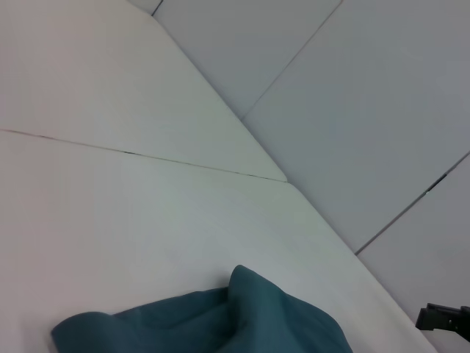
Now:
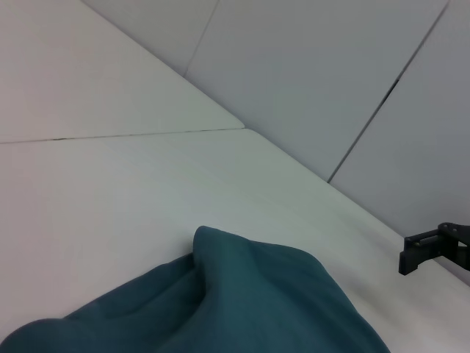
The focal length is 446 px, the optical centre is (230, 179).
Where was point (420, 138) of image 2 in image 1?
[456, 236]
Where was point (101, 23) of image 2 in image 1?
[179, 56]
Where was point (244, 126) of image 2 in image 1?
[287, 181]
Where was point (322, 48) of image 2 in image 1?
[380, 127]
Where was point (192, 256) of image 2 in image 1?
[226, 290]
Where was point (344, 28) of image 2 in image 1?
[404, 114]
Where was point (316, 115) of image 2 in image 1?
[358, 188]
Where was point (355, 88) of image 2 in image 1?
[402, 172]
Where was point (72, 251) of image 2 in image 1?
[125, 257]
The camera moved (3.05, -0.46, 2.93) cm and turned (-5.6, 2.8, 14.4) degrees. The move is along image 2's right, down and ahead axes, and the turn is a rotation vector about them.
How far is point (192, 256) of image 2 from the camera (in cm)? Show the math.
In image 1: (226, 290)
Lens distortion: small
With the camera's turn undone = (226, 290) rotated by (5.6, -2.8, -14.4) degrees = (227, 245)
Shift in x = 227 − 192 = 35 px
Pixels from centre = 227 − 230 = -3 px
Depth = (focal length × move right − pixels from centre × move ahead) ÷ shift = (446 × 3.05 − (-3) × 2.93) ÷ 35 = (1360.3 − (-8.79)) ÷ 35 = 1369.09 ÷ 35 = 39.1 cm
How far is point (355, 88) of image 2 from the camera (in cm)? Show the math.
In image 1: (402, 172)
Lens distortion: small
With the camera's turn undone = (402, 172) rotated by (5.6, -2.8, -14.4) degrees = (367, 89)
Shift in x = 367 − 355 = 12 px
Pixels from centre = 367 − 230 = 137 px
Depth = (focal length × move right − pixels from centre × move ahead) ÷ shift = (446 × 3.05 − 137 × 2.93) ÷ 12 = (1360.3 − 401.41) ÷ 12 = 958.89 ÷ 12 = 79.9 cm
